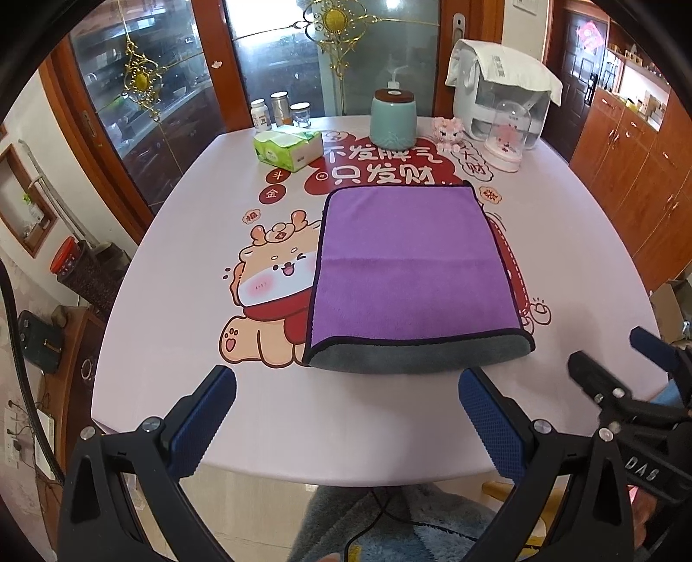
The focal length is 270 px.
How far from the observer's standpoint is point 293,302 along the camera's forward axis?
0.359m

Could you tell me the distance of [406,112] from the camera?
468 millimetres

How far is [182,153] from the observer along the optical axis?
143.5 cm

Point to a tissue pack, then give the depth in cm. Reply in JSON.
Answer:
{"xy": [287, 149], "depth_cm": 47.8}

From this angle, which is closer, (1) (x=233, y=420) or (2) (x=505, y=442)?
(2) (x=505, y=442)

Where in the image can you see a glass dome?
(508, 138)

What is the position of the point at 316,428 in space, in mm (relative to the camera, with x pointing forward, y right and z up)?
(272, -31, -153)

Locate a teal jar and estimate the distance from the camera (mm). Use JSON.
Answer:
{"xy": [393, 121], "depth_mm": 487}

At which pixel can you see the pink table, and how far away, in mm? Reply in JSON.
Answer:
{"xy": [172, 303], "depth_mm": 374}

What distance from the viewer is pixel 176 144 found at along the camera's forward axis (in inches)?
53.48

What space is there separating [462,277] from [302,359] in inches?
9.78

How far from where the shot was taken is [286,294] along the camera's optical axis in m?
0.366

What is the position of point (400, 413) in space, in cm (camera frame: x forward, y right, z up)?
(27.4, 6.4, -13.6)

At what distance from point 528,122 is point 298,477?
776mm

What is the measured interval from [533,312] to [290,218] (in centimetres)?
42.6

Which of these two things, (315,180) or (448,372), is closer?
(448,372)

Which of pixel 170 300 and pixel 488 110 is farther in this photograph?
pixel 488 110

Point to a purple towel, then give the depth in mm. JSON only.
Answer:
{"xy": [411, 268], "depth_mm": 370}

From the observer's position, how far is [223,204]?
19.38 inches

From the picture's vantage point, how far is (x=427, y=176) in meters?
0.495

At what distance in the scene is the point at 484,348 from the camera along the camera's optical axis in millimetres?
286

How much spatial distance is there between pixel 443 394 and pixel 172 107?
213.4cm

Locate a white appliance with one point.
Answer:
[498,87]
